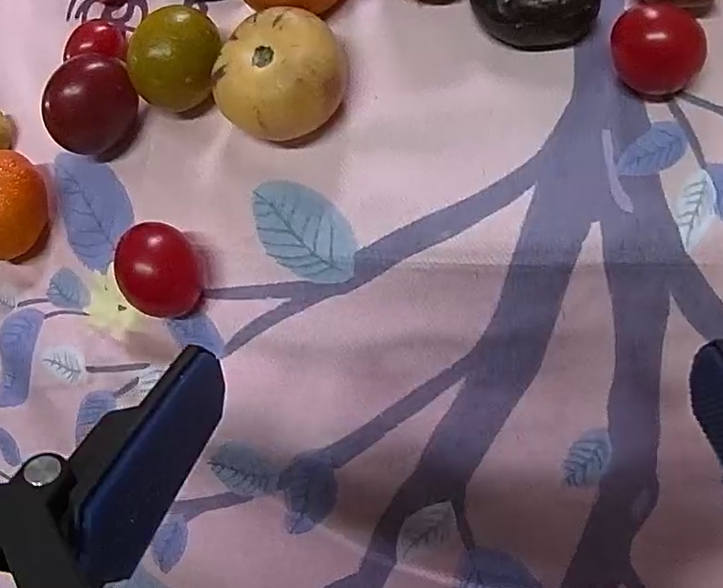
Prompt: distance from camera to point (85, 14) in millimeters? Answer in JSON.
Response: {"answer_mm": 240}

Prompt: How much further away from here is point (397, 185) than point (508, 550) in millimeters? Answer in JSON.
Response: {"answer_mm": 31}

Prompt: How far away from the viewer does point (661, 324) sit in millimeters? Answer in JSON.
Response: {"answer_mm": 151}

